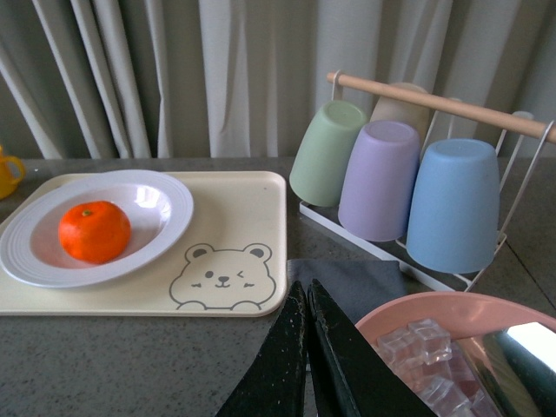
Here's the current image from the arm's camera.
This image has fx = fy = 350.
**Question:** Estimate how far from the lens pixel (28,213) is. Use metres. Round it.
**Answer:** Approx. 0.43 metres.

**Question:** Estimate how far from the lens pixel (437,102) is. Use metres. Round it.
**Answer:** Approx. 0.35 metres.

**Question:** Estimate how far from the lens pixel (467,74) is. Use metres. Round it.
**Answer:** Approx. 0.52 metres.

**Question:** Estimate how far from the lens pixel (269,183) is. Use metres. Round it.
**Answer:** Approx. 0.54 metres.

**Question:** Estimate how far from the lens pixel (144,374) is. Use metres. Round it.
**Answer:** Approx. 0.30 metres.

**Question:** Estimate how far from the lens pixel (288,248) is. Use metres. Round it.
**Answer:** Approx. 0.42 metres.

